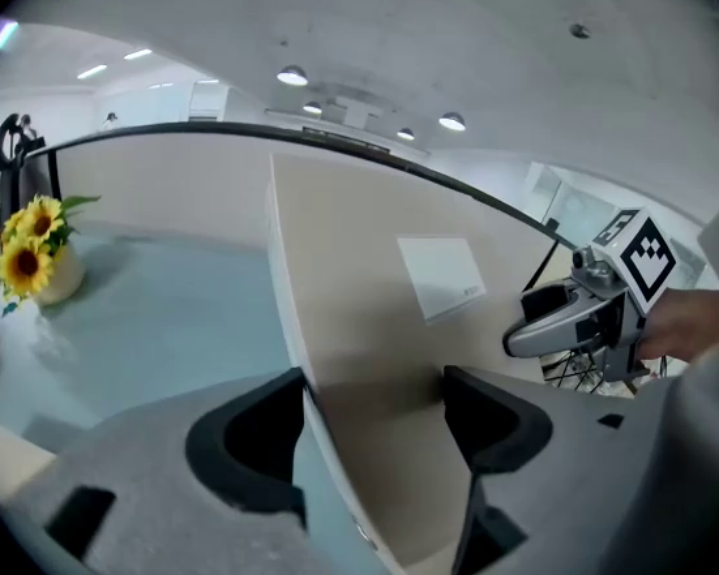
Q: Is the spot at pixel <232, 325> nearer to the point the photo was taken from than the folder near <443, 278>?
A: no
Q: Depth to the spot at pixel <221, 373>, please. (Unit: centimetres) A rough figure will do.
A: approx. 20 centimetres
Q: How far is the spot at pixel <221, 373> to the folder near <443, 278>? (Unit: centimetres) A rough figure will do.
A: approx. 25 centimetres
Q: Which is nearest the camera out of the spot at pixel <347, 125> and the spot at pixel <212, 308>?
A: the spot at pixel <212, 308>
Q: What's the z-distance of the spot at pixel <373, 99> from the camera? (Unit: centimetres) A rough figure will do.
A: approx. 416 centimetres
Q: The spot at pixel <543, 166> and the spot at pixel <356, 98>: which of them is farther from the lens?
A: the spot at pixel <356, 98>
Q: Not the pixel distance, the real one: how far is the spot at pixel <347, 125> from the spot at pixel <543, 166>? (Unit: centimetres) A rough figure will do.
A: approx. 526 centimetres
